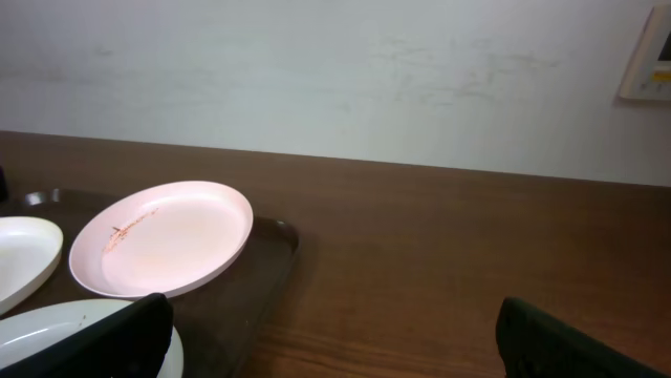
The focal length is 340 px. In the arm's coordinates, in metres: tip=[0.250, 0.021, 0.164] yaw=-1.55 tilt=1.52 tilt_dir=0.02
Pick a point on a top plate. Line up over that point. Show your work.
Top plate: pixel (164, 239)
Spot straight below the gripper: below the image
Gap right in the image ≈ -0.196 m
Gap up in the image ≈ 0.253 m
Image right, in the arm's axes = (cos(yaw), sin(yaw)) = (cos(-1.55), sin(-1.55)) = (0.021, -1.000)
Image up, in the arm's axes = (-sin(yaw), cos(yaw)) = (1.000, 0.021)
Move = gap right · image right + gap up · image up = -0.196 · (0.021, -1.000) + 0.253 · (1.000, 0.021) = (0.249, 0.201) m
Target = tip + move = (0.250, 0.021) + (0.249, 0.201) = (0.499, 0.222) m
Distance to move = √(0.249² + 0.201²) = 0.320 m
Lined up already (within 0.02 m)? 0.320 ≥ 0.02, so no
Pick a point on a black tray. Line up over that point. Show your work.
Black tray: pixel (220, 310)
Spot straight below the gripper: below the image
Gap right in the image ≈ -0.102 m
Gap up in the image ≈ 0.157 m
Image right, in the arm's axes = (cos(yaw), sin(yaw)) = (cos(-1.55), sin(-1.55)) = (0.021, -1.000)
Image up, in the arm's axes = (-sin(yaw), cos(yaw)) = (1.000, 0.021)
Move = gap right · image right + gap up · image up = -0.102 · (0.021, -1.000) + 0.157 · (1.000, 0.021) = (0.155, 0.105) m
Target = tip + move = (0.250, 0.021) + (0.155, 0.105) = (0.405, 0.126) m
Distance to move = √(0.155² + 0.105²) = 0.187 m
Lined up already (within 0.02 m)? 0.187 ≥ 0.02, so no
